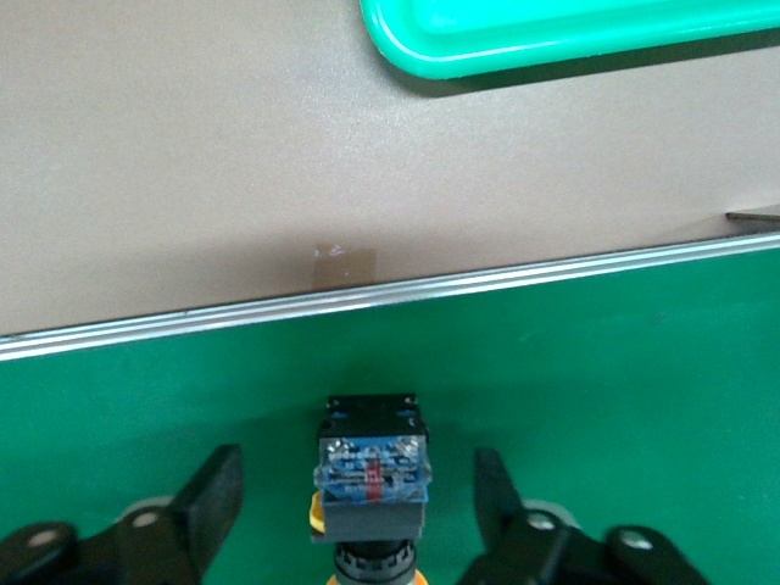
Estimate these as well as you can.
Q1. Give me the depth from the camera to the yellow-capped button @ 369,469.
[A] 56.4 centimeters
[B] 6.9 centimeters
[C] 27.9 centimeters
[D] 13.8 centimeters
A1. D

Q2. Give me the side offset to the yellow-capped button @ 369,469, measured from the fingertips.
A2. Right 0.4 centimeters.

